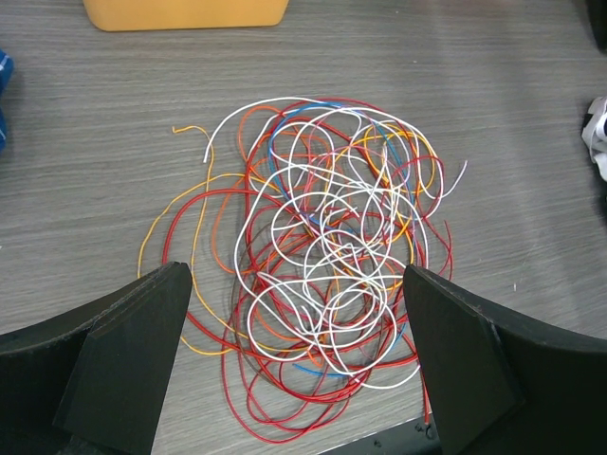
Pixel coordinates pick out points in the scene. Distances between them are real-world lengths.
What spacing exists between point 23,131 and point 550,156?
1.846 feet

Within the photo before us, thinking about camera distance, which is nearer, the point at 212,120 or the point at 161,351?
the point at 161,351

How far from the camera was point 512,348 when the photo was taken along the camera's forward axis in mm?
74

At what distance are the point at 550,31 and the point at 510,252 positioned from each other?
330 mm

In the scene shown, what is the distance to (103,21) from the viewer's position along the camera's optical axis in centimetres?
31.2

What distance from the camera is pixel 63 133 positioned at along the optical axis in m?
0.301

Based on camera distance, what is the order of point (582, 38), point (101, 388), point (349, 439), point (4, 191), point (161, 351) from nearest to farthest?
point (101, 388)
point (161, 351)
point (4, 191)
point (349, 439)
point (582, 38)

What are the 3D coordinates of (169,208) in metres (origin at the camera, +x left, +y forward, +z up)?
(0.115, 0.316, 0.018)

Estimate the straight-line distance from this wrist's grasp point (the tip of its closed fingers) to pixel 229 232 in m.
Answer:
0.190

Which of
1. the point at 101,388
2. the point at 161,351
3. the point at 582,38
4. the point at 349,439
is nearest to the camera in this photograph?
the point at 101,388

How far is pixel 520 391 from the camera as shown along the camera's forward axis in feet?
0.234

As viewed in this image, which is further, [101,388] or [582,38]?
[582,38]

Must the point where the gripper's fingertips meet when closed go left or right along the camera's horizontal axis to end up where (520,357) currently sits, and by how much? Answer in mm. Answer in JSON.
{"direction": "right", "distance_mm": 45}

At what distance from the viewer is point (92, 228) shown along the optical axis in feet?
0.969

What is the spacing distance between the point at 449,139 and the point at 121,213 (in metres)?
0.347

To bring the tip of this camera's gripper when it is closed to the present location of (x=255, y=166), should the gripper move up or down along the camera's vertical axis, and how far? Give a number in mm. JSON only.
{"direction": "up", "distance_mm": 76}

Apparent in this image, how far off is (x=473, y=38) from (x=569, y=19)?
18.8 centimetres

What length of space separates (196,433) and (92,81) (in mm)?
305

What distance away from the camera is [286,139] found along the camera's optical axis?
360mm

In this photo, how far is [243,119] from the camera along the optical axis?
0.347 meters

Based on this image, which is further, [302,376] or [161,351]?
[302,376]

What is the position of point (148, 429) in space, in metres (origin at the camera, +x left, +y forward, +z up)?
(0.046, 0.110, -0.060)

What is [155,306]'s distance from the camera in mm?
114

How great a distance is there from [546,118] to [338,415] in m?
0.446

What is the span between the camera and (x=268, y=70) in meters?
0.367

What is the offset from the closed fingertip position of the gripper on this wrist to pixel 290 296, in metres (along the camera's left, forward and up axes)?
(0.009, 0.181, -0.041)

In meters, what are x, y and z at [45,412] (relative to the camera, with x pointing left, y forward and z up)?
(0.046, 0.066, -0.033)
